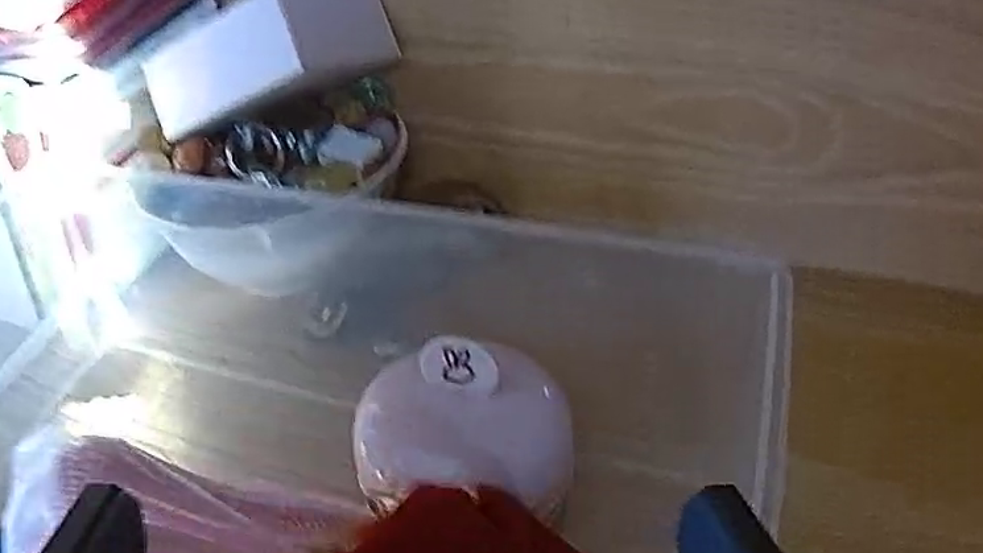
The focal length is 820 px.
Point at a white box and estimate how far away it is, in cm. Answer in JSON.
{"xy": [290, 40], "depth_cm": 26.1}
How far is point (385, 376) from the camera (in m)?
0.229
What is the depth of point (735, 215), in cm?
30.8
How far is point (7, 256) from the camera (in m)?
0.271
